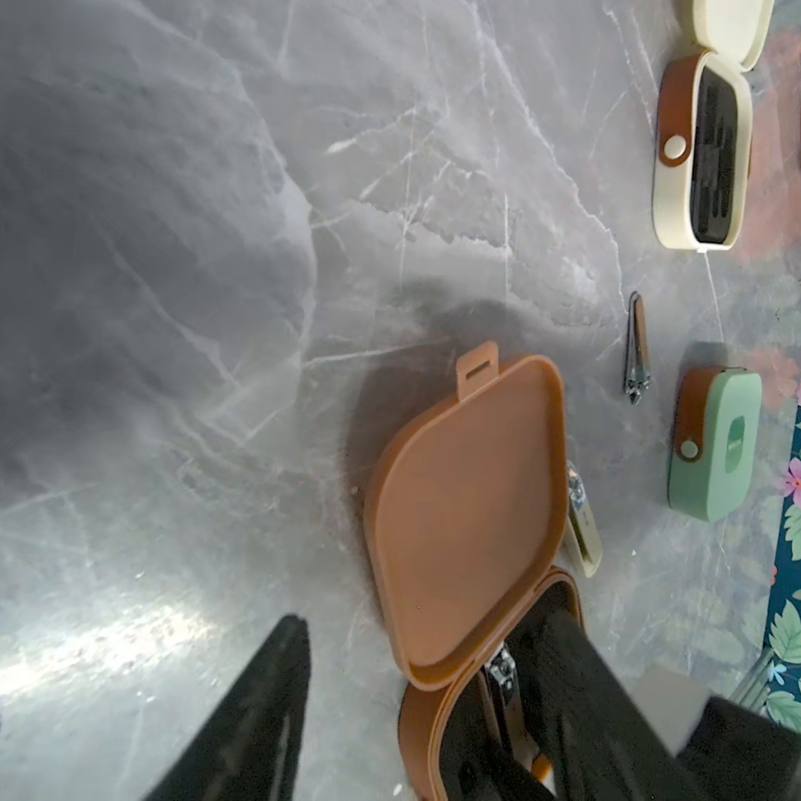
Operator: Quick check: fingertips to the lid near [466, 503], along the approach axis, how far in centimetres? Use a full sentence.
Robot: Projected onto the approach axis, the distance from the fingertips to the lid near [466, 503] comes to 9.3 centimetres.
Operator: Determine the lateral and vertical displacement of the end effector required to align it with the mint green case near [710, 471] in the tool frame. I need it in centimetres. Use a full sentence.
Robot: To line the gripper up with the mint green case near [710, 471] in its own frame, it should move 19.6 centimetres right and 14.2 centimetres down.
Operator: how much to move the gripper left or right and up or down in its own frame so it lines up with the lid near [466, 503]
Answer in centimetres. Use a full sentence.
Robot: To line the gripper up with the lid near [466, 503] in its own frame, it should move 1.2 centimetres right and 5.3 centimetres down.
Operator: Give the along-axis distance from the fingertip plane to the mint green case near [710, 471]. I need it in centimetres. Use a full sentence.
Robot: Along where the gripper points, the separation between its tips and the mint green case near [710, 471] is 22.1 centimetres.
